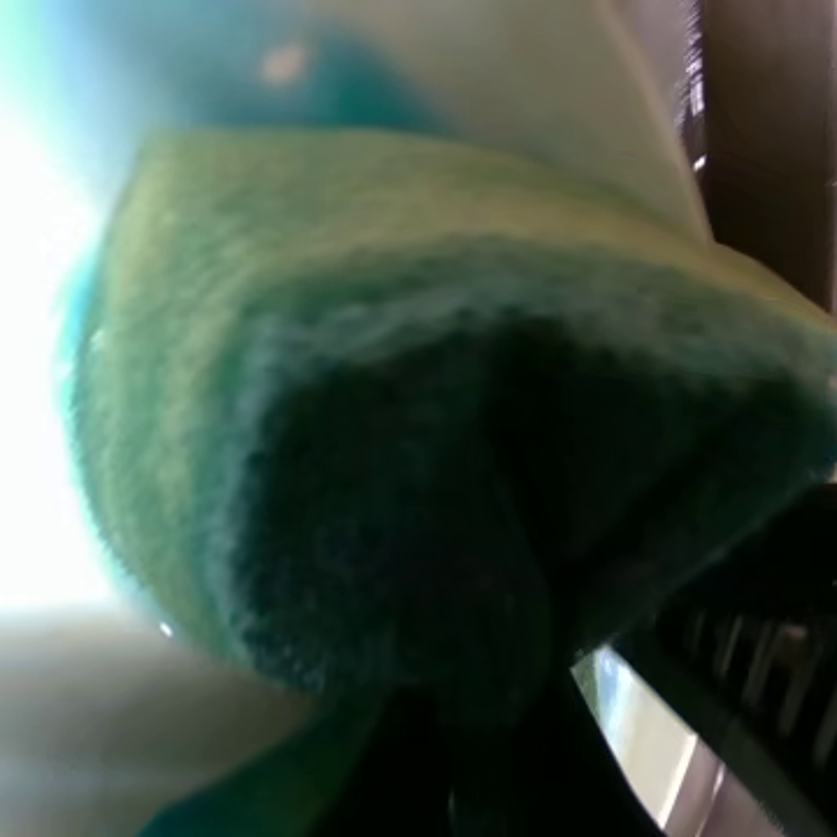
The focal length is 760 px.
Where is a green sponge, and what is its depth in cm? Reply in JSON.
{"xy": [454, 398], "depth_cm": 8.9}
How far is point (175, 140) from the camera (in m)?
0.075
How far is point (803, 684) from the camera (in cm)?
10.2
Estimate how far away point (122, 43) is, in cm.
6.7
